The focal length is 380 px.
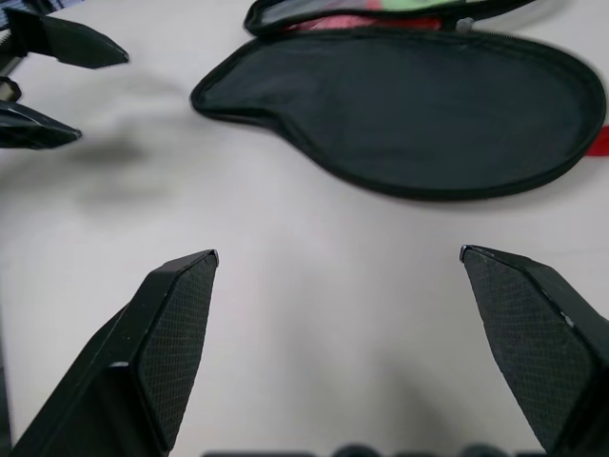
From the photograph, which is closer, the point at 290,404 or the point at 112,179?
the point at 290,404

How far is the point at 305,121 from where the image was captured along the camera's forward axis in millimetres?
252

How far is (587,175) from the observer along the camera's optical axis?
189 mm

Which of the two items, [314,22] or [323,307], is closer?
[323,307]

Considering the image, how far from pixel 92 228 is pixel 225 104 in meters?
0.13

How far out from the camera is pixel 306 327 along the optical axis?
164mm

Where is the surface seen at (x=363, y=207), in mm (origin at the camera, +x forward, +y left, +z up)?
(201, -34, 11)

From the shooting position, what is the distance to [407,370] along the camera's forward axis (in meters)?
0.14

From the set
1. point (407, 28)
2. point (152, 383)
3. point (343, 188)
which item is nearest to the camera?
point (152, 383)

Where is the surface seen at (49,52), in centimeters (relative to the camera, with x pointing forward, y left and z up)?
(25.4, 17.1, 12.0)

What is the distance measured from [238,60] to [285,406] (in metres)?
0.28

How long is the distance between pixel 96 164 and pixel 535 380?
289 millimetres

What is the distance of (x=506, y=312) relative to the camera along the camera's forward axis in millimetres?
82

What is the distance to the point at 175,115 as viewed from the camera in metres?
0.29

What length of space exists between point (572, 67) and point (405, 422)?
9.22 inches

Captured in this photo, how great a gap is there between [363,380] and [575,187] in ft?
0.47

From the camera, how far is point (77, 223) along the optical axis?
0.786 feet

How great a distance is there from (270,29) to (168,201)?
0.20 m

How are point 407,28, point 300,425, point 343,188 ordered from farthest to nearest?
point 407,28 > point 343,188 > point 300,425

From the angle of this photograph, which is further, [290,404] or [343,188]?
[343,188]

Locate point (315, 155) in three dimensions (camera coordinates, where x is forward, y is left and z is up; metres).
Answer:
(0.227, -0.010, 0.044)

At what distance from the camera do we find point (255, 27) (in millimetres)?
339

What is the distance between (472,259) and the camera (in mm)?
99
